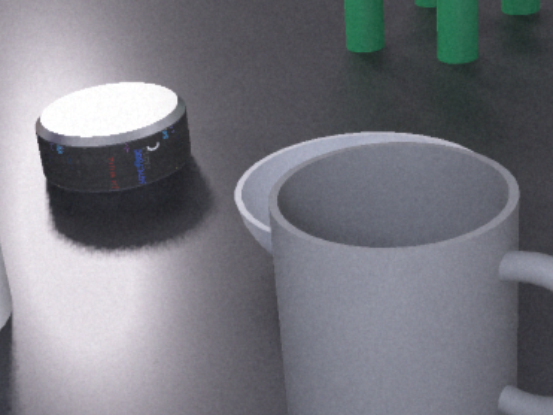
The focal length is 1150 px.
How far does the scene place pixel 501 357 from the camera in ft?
1.265

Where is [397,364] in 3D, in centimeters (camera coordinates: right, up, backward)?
(3.8, -5.0, -36.9)

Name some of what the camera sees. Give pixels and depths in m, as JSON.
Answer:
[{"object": "can", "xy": [114, 139], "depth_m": 0.597}, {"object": "mug", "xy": [416, 317], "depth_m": 0.361}]

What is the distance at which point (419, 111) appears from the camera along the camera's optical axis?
679 millimetres

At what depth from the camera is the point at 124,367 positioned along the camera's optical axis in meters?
0.466

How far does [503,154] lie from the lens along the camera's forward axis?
2.026 feet

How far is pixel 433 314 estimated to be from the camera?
0.361m

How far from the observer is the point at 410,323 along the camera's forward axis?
1.187 feet

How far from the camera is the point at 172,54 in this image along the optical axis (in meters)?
0.810

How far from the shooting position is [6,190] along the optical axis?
63.0cm
